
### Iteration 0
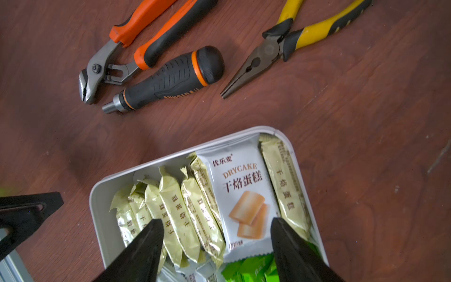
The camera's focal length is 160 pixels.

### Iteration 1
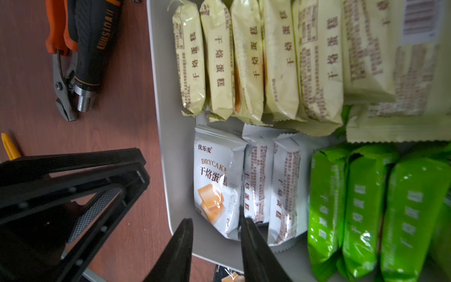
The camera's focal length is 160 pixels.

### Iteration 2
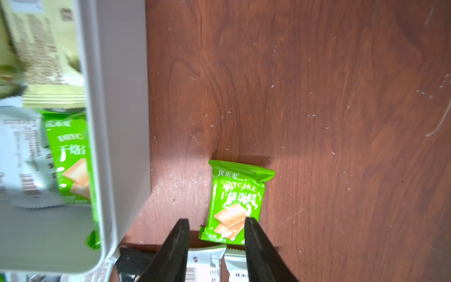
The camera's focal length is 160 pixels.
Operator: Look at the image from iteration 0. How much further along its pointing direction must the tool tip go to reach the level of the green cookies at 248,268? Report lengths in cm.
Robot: 1.0 cm
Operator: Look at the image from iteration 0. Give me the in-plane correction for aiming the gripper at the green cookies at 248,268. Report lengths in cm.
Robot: 2.4 cm right, then 5.9 cm down
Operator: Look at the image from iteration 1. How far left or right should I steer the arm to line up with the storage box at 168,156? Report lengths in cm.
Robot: 4.1 cm left
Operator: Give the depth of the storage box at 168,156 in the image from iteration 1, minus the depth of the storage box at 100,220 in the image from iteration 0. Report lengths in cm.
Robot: -4.1 cm
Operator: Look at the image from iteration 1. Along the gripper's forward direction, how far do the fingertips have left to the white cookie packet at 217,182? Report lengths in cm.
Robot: 3.4 cm
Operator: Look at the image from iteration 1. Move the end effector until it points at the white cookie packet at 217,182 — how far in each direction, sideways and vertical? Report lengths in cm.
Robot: 0.2 cm left, then 0.6 cm up
